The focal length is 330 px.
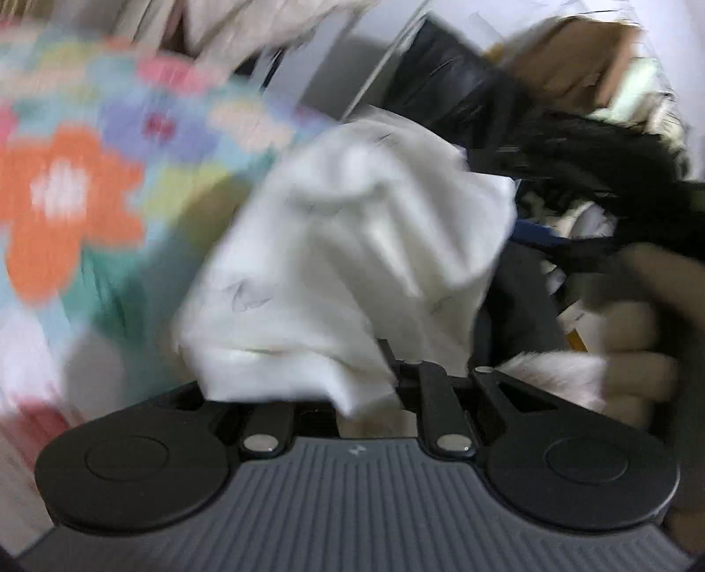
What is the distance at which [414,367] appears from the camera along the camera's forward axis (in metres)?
0.10

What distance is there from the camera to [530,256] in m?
0.41

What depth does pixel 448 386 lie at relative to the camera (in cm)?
8.6

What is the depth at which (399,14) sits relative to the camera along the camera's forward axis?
84.4 centimetres

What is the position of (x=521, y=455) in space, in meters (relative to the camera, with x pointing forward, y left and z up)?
(0.052, -0.033, -0.035)

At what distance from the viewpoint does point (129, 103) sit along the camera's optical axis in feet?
0.95

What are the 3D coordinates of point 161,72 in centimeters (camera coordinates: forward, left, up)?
(39.1, 31.7, 33.3)

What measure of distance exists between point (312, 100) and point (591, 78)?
968mm

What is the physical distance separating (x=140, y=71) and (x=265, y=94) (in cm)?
26.3

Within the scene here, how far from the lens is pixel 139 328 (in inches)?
6.49

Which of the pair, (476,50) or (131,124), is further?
(476,50)

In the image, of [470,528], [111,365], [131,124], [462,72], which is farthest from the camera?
[462,72]

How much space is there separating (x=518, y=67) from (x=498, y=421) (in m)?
1.40

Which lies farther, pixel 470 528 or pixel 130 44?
pixel 130 44

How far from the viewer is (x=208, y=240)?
245 mm

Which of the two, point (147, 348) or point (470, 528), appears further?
point (147, 348)

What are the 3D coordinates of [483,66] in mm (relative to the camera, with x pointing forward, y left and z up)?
(836, -405, 665)

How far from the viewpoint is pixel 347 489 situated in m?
0.05

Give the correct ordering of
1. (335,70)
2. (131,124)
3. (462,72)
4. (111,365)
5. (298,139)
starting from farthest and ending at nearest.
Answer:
1. (335,70)
2. (462,72)
3. (298,139)
4. (131,124)
5. (111,365)

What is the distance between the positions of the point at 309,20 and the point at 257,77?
0.888ft

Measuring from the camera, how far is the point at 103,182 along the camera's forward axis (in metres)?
0.21

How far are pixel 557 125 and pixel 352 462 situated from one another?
15.2cm

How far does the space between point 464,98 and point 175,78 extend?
815 millimetres
